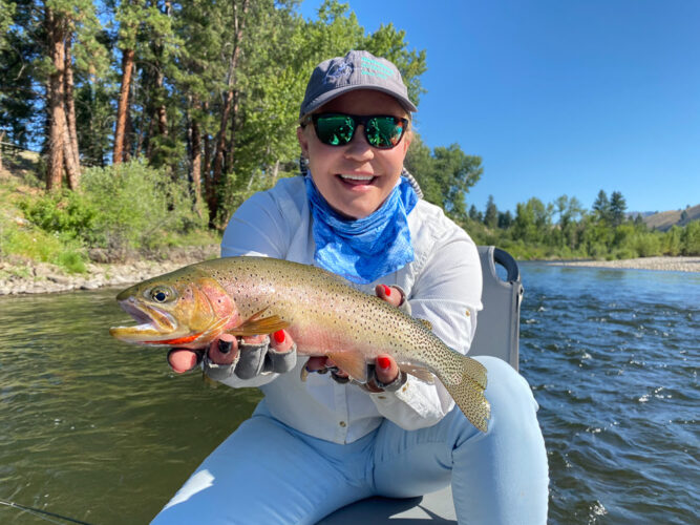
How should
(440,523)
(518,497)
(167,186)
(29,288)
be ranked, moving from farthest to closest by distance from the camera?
(167,186) > (29,288) > (440,523) > (518,497)

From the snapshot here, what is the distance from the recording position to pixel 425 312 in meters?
2.26

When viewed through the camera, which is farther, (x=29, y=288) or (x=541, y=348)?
(x=29, y=288)

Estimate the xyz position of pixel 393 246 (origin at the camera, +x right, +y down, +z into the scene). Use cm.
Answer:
(25, -9, 245)

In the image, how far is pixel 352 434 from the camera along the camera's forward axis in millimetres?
2268

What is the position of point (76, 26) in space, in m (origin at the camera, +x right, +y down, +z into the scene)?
(-12.88, -11.08, 20.03)

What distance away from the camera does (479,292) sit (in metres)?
2.44

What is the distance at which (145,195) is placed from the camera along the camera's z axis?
2164 cm

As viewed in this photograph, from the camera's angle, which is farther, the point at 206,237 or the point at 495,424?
the point at 206,237

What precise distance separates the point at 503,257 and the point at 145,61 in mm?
31364

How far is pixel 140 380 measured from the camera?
6.61m

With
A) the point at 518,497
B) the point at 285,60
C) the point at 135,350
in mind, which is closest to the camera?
the point at 518,497

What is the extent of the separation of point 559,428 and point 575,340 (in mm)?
5706

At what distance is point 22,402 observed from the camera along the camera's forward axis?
554 centimetres

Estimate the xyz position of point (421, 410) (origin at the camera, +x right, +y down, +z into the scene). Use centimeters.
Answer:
(32, 65, 188)

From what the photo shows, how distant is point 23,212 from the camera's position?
20.2m

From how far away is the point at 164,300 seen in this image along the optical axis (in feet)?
5.59

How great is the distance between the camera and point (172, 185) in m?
25.6

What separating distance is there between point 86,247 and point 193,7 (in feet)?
56.2

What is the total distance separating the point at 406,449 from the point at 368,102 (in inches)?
72.7

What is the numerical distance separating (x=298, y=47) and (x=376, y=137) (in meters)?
31.8

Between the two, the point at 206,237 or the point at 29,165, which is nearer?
the point at 206,237

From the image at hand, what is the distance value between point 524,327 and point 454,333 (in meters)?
11.1
